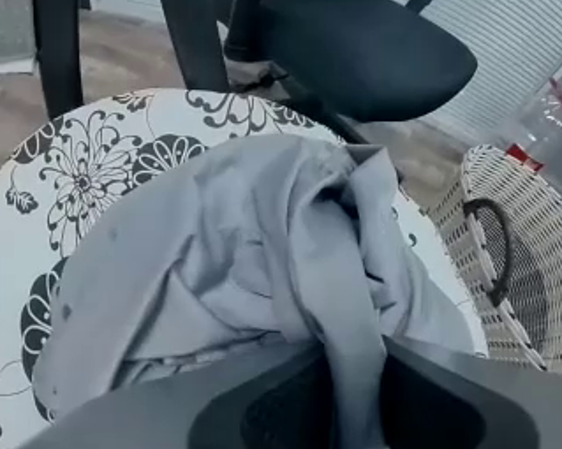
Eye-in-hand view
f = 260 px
What depth does the camera see the black office chair at (335, 34) at? 13.8 inches, roughly.
What's the camera's distance to the garment at (228, 263)? Around 4.8 inches.
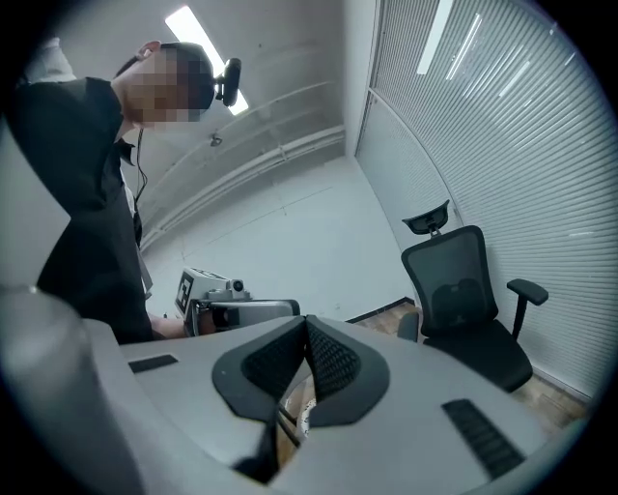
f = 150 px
What depth does the camera see the wall at (281, 233) at? 93.6 inches, roughly.
What's the camera's distance to point (409, 176)? Around 44.0 inches.
